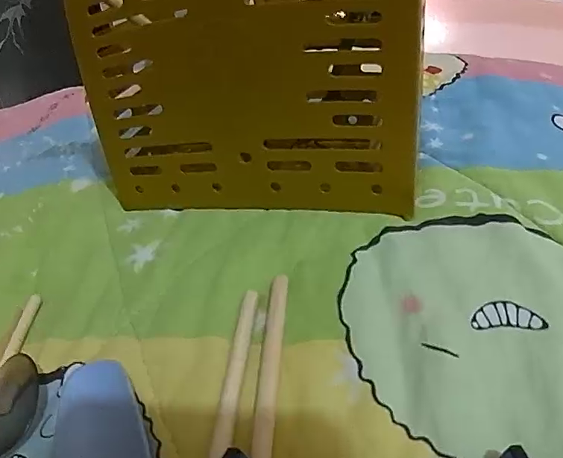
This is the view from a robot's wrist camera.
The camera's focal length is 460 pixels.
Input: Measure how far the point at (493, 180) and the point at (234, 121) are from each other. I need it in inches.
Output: 4.8 inches
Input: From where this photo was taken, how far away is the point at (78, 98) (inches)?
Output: 16.2 inches
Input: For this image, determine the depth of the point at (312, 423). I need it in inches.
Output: 4.8 inches
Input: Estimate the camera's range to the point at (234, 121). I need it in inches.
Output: 7.6 inches
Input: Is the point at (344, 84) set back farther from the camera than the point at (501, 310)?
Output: yes
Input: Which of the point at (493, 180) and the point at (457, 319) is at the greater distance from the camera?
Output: the point at (493, 180)
